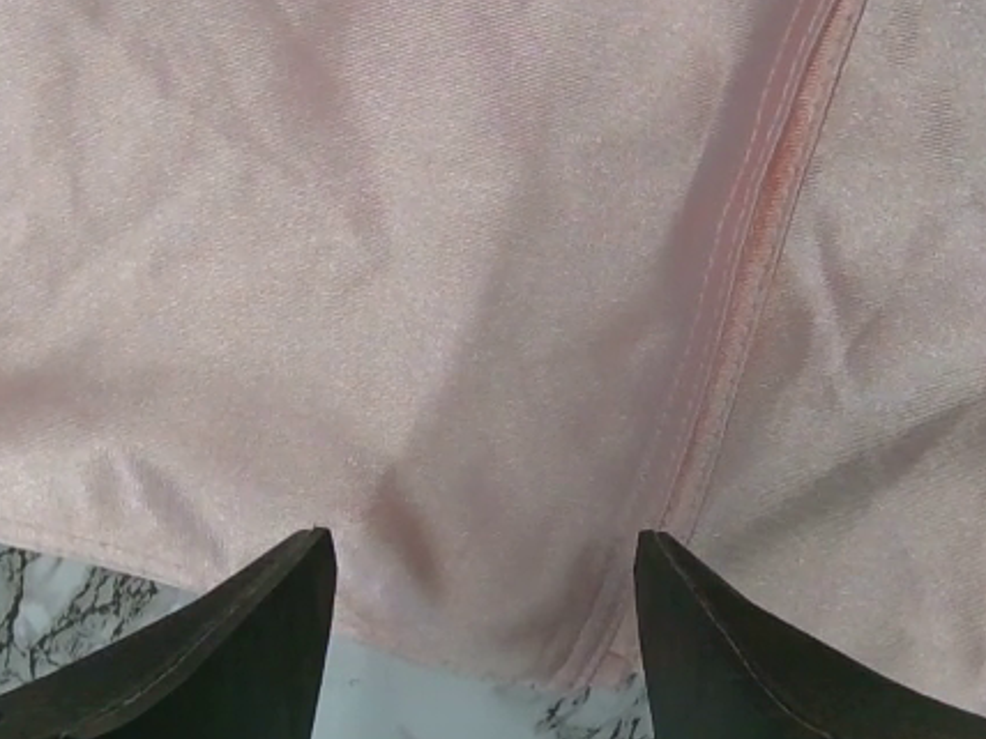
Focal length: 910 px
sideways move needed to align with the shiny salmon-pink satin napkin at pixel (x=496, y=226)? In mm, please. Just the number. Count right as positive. +3
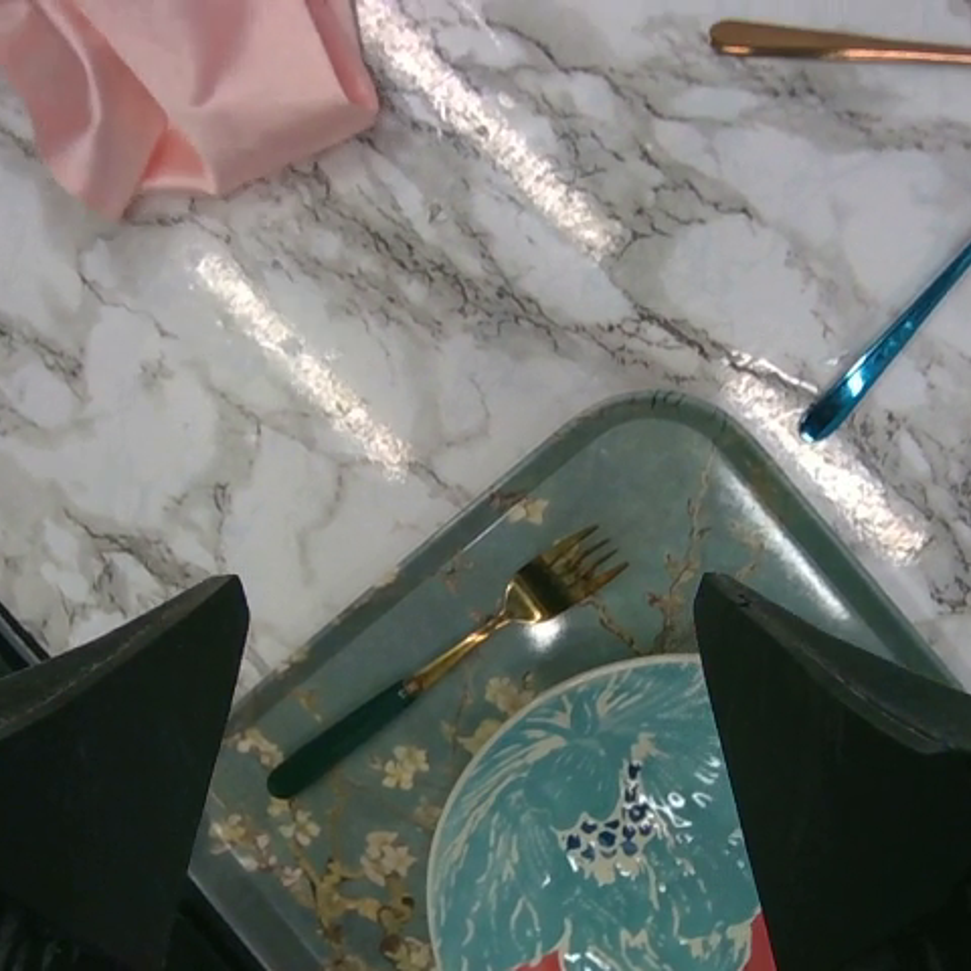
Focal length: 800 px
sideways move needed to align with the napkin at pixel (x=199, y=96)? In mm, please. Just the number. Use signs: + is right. -104
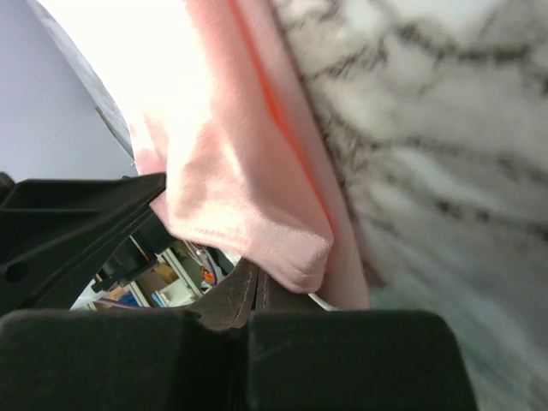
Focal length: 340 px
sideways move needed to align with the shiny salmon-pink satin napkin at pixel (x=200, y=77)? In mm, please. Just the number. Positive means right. -11
